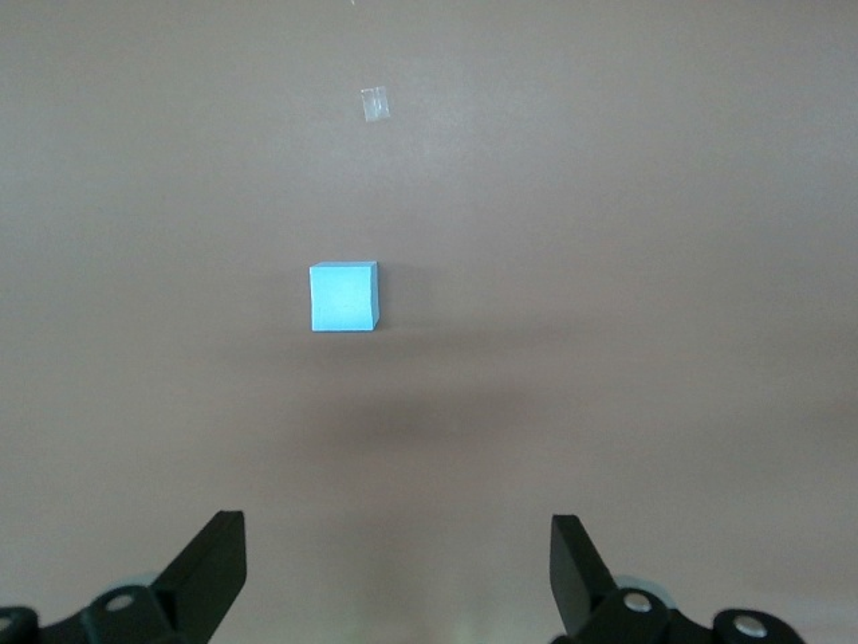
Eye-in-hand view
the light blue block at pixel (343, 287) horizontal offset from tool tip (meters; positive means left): +0.073
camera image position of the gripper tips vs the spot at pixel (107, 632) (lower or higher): higher
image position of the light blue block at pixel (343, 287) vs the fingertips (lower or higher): higher
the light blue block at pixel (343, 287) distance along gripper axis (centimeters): 32.6
